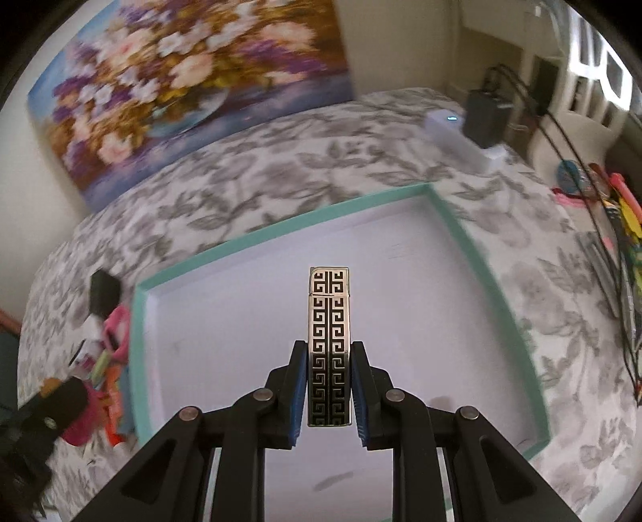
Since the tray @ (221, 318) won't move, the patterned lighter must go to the left in the image to meet it.
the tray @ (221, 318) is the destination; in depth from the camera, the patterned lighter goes farther
